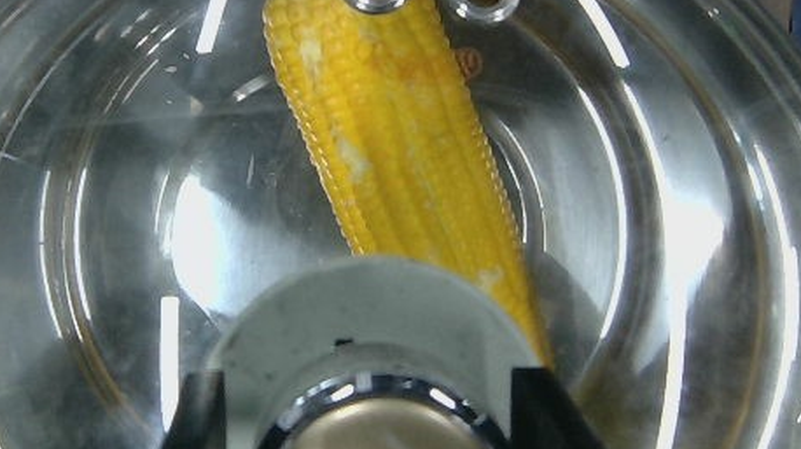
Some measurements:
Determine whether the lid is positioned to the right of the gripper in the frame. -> no
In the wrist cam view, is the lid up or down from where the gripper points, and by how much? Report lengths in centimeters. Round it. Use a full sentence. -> The gripper's vertical error to the lid, expressed in its own frame, is 3 centimeters up.
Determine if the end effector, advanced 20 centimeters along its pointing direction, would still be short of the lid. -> no
